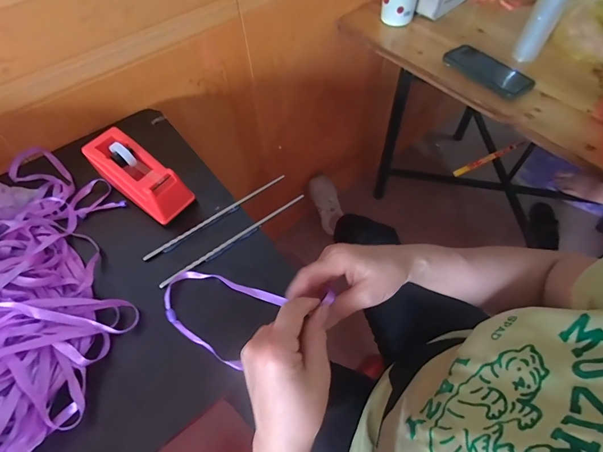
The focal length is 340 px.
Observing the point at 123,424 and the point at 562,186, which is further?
the point at 562,186

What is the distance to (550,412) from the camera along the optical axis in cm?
22.4

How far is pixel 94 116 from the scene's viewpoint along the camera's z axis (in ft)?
1.94

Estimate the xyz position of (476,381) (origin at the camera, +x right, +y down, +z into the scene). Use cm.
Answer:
(15.3, 13.6, 29.3)

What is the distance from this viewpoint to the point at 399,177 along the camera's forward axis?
4.260 feet

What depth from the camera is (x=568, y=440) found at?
20.2cm

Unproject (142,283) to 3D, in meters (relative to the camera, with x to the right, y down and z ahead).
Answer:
(-0.207, 0.074, 0.436)

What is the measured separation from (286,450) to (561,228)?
1.53 metres

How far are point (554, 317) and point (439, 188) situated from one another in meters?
1.10

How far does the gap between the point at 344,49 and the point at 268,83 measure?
0.26 metres

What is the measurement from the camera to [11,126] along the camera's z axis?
1.741ft

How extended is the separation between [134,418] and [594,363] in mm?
448

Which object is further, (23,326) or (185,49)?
(185,49)

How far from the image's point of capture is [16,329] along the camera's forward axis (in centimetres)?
34.7

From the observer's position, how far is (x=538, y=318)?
0.29 meters

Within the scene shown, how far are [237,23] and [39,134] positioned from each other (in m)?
0.41

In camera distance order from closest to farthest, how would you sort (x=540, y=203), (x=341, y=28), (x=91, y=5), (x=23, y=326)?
(x=23, y=326) < (x=91, y=5) < (x=341, y=28) < (x=540, y=203)

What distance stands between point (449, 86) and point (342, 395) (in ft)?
1.96

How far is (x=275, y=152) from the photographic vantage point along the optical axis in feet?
3.21

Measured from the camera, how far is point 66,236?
0.47 metres

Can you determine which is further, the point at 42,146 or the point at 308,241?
the point at 308,241

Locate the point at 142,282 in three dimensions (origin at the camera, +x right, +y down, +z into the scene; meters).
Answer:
(-0.206, 0.074, 0.437)

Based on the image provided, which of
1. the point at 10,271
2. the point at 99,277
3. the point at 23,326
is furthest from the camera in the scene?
the point at 99,277
